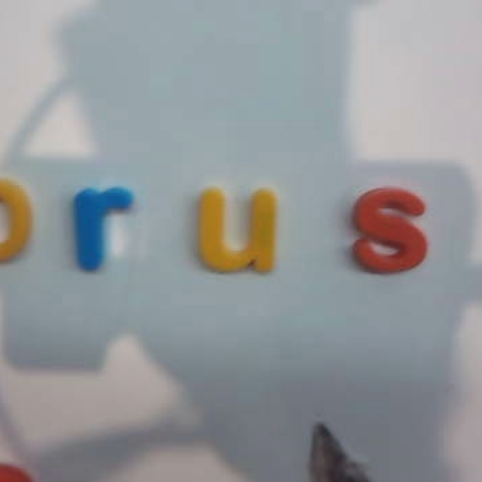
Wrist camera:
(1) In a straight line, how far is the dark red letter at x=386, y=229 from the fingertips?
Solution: It measures 10.2cm.
